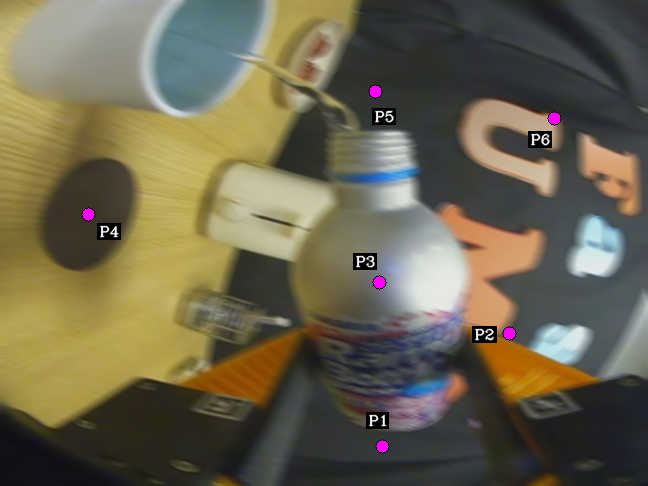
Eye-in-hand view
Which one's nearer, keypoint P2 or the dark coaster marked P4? the dark coaster marked P4
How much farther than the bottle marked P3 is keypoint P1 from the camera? approximately 65.0 cm
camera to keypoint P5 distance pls approximately 69.6 cm
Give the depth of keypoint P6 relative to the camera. approximately 66.7 cm
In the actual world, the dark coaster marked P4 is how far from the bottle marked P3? approximately 22.6 cm
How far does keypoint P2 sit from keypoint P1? approximately 48.5 cm
